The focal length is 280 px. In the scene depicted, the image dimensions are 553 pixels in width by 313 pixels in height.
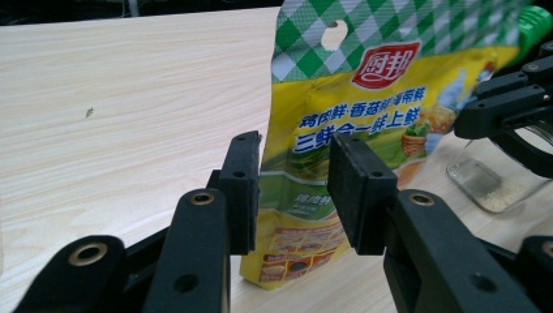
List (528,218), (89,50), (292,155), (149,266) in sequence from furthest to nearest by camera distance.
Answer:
(89,50)
(528,218)
(292,155)
(149,266)

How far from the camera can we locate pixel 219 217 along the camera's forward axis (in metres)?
0.067

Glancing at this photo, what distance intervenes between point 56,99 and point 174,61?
0.146 metres

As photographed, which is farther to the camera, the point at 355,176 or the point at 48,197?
the point at 48,197

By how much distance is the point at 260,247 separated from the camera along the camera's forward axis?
0.542 feet

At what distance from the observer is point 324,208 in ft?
0.444

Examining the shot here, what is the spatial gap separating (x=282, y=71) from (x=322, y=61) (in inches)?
0.53

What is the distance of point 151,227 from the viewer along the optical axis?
23.1 centimetres

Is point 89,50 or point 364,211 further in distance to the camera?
point 89,50

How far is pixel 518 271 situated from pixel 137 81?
0.384 m

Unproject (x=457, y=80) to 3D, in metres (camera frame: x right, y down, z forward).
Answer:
(0.088, -0.037, 0.136)

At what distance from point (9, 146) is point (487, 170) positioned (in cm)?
51.0

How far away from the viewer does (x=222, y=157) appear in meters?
0.291

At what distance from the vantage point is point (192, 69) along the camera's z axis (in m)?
0.384

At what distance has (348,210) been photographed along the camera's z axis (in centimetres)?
8.9

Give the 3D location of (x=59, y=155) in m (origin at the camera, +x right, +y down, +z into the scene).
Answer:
(-0.202, -0.001, 0.261)

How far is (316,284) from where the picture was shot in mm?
222

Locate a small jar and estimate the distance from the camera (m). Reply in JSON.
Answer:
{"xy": [496, 187], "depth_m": 0.322}
